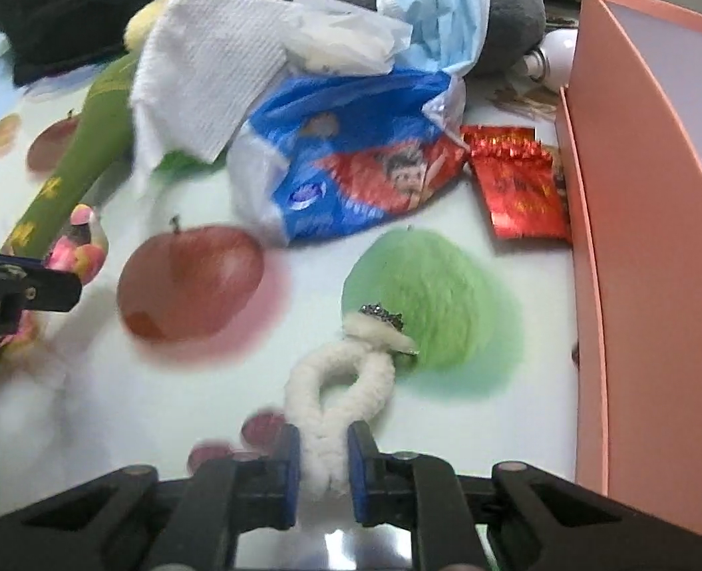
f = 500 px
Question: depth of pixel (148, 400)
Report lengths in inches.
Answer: Close to 8.2 inches.

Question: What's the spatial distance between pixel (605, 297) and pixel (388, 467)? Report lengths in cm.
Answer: Approximately 14.2 centimetres.

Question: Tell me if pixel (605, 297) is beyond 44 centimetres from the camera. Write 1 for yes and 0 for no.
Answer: 0

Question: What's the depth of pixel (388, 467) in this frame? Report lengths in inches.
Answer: Maybe 4.0 inches.

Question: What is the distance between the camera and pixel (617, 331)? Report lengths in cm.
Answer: It's 17.1 centimetres away.

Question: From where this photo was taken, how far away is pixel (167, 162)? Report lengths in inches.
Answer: It's about 12.8 inches away.

